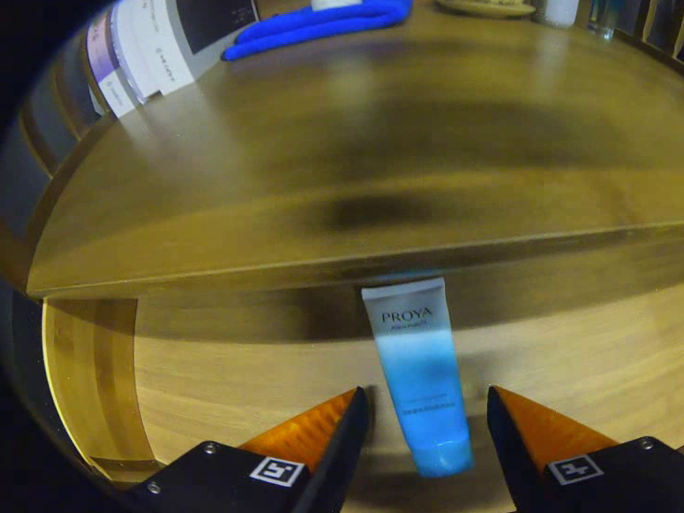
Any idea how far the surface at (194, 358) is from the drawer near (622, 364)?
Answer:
27.9 centimetres
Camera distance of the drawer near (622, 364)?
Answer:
11.0 centimetres
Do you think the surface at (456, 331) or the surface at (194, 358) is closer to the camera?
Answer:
the surface at (456, 331)
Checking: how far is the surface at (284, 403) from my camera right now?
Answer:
16.0 centimetres
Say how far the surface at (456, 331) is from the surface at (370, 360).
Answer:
5.1 centimetres
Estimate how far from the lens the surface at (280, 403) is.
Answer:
16.1 centimetres
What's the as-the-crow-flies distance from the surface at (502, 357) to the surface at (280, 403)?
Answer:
13.1 centimetres
